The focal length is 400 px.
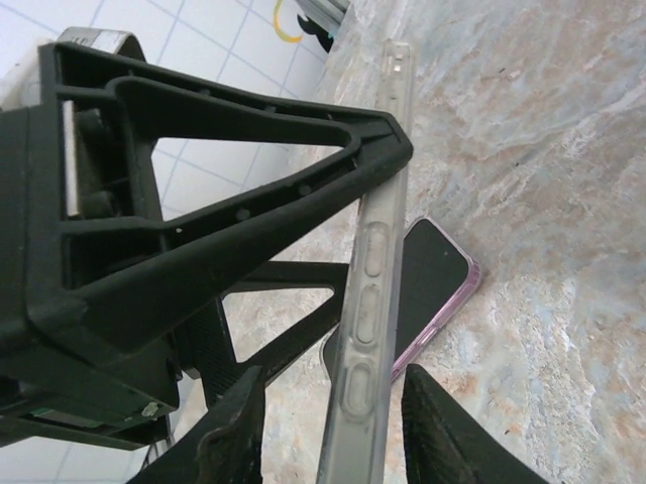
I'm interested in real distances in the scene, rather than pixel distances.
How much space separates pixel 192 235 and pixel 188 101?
0.126ft

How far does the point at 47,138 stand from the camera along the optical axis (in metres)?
0.066

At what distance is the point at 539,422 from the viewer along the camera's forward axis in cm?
19.2

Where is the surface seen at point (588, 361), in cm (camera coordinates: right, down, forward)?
(12.4, 5.6, 18.5)

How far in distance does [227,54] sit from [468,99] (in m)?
0.406

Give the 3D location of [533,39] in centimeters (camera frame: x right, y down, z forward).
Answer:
(14.7, -14.5, 27.9)

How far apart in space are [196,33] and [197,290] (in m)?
0.597

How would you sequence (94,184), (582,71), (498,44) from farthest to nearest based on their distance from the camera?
(498,44) > (582,71) > (94,184)

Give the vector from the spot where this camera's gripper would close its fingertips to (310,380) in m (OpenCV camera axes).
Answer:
(-0.017, 0.088, 0.256)

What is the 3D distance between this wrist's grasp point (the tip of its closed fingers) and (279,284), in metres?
0.075

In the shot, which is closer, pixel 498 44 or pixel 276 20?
pixel 498 44

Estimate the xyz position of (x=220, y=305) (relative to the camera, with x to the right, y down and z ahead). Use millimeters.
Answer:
(-43, 25, 160)

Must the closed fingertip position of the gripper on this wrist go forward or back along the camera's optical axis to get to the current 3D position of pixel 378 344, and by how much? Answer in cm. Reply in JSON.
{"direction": "back", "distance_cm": 2.0}

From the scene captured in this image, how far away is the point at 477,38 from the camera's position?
32.7 cm

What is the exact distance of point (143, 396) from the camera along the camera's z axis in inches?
3.25

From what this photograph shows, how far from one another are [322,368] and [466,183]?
19.4 cm

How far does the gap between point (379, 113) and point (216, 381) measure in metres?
0.109

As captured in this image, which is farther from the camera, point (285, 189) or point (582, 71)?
point (582, 71)

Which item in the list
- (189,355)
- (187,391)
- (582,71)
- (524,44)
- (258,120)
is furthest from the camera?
(187,391)

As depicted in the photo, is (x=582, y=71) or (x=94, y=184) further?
(x=582, y=71)

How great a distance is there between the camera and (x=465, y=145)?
29.7 cm

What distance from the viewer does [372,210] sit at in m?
0.091

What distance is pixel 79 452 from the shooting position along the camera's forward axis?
0.562m

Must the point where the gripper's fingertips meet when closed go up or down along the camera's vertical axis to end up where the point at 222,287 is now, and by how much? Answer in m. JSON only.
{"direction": "up", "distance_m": 0.027}

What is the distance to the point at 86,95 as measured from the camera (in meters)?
0.075

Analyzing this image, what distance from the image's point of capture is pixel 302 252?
17.37 inches

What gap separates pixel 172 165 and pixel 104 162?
524mm
